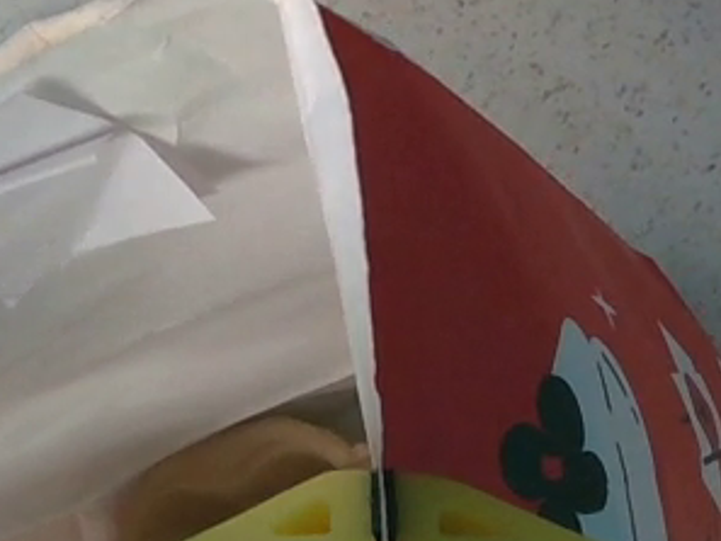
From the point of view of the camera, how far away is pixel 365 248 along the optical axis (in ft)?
0.28

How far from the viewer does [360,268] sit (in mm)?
85

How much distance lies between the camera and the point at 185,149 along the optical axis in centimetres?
12.1

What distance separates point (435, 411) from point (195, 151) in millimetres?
52

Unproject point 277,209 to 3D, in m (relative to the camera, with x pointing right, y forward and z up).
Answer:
(-0.012, 0.144, 0.009)

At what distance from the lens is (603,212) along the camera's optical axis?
1.093 ft

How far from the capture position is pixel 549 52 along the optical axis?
1.114 ft

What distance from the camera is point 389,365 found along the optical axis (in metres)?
0.08

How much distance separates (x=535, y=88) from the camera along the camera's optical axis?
342 millimetres

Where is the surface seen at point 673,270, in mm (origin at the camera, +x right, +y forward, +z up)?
(107, 325, 0)

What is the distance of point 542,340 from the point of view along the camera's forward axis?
0.11 metres

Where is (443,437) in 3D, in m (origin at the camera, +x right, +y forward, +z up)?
(0.007, 0.088, -0.015)

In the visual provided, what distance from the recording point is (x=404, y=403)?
0.276 feet
